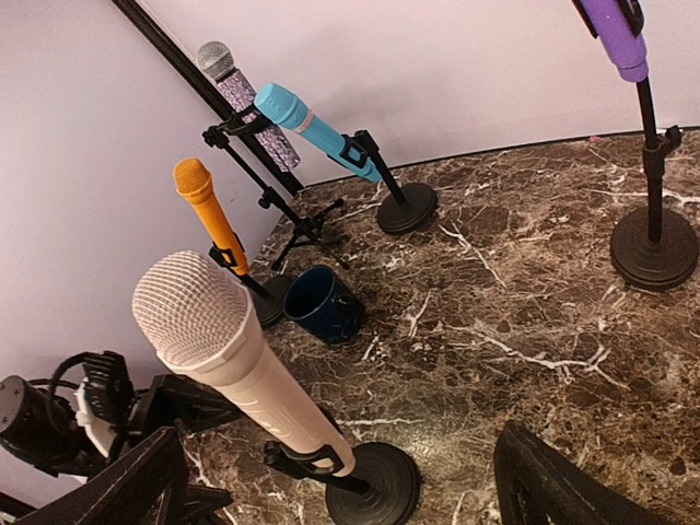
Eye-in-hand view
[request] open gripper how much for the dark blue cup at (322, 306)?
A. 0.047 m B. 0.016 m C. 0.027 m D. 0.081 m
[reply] D. 0.081 m
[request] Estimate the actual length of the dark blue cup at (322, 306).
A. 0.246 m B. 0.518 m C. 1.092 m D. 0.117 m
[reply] D. 0.117 m
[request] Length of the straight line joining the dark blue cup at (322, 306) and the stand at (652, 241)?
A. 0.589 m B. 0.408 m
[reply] B. 0.408 m
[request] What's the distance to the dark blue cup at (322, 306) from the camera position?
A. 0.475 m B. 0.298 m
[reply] A. 0.475 m
